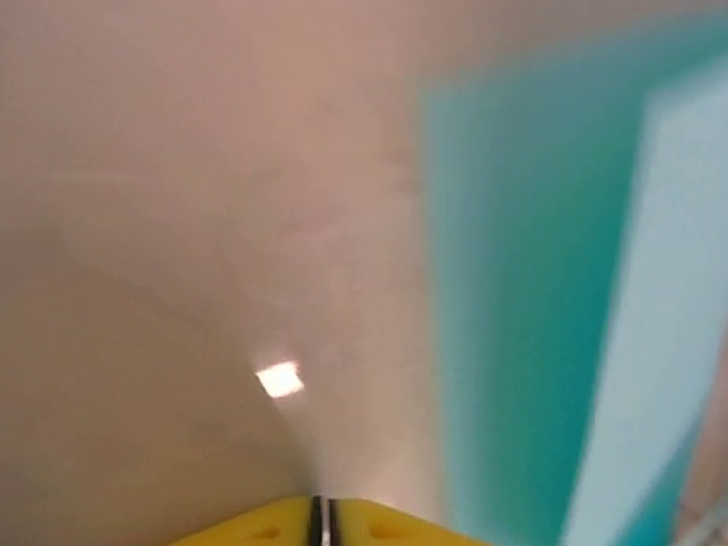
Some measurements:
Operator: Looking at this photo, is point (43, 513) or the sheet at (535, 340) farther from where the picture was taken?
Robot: sheet at (535, 340)
